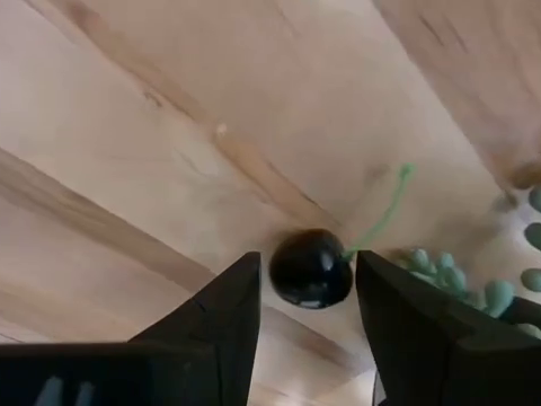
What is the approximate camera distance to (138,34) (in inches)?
3.27

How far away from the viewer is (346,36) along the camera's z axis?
0.288 feet

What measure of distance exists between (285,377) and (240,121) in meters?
0.132

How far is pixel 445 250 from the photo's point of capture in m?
0.137

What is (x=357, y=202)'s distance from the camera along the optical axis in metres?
0.118

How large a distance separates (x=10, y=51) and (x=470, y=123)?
11.9 centimetres

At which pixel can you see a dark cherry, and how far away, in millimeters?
(308, 268), 111 millimeters

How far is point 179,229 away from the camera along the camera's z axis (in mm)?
118

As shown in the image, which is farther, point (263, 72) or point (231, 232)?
point (231, 232)

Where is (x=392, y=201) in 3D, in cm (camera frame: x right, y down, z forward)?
(4.0, -0.1, 12.0)

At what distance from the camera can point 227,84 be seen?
3.61 inches

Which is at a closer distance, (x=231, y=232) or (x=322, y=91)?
(x=322, y=91)

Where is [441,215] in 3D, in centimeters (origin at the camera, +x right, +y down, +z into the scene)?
(6.0, 0.5, 12.7)

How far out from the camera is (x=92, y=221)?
111 mm

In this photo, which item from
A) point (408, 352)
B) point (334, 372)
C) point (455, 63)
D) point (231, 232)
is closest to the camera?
point (408, 352)

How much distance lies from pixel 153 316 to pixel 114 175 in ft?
0.204

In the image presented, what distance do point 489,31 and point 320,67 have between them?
0.043 metres

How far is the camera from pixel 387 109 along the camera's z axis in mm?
100
